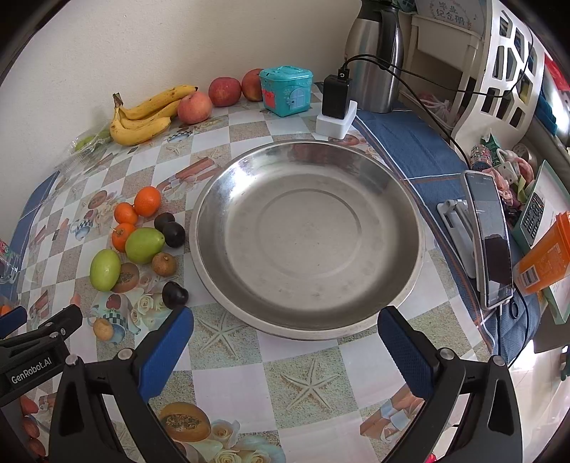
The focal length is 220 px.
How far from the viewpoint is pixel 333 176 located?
262 mm

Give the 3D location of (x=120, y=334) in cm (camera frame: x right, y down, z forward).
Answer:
(-17.6, 9.6, 17.2)

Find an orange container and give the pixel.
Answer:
(547, 256)

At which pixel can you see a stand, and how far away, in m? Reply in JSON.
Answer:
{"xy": [460, 233], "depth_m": 0.214}

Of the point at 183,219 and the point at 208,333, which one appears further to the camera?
the point at 183,219

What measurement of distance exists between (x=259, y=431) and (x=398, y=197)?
26.5cm

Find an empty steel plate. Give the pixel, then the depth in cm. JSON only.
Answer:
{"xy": [221, 199], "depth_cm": 23.2}

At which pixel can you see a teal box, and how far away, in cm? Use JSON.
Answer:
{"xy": [287, 91], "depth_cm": 30.2}

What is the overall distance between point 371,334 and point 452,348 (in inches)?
3.75

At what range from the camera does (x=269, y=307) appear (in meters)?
0.184

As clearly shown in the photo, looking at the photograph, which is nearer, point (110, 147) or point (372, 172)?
point (372, 172)

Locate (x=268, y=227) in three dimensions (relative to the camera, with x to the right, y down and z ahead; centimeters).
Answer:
(-1.6, -1.9, 23.1)

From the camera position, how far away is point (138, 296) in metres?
0.194

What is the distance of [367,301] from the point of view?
0.589 ft

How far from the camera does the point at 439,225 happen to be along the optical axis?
0.738 ft

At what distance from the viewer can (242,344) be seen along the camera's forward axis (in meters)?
0.172

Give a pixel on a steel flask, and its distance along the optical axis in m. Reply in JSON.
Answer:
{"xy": [372, 82], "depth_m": 0.326}

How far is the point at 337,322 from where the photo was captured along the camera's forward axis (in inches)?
6.23

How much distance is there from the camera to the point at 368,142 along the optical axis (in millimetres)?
307

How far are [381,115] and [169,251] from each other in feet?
1.488

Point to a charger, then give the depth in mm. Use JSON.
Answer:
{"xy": [337, 107], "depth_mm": 276}

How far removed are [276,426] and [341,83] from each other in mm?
399

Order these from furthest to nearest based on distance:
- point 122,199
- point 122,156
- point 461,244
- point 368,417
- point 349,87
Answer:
point 122,156 > point 122,199 > point 349,87 > point 461,244 > point 368,417
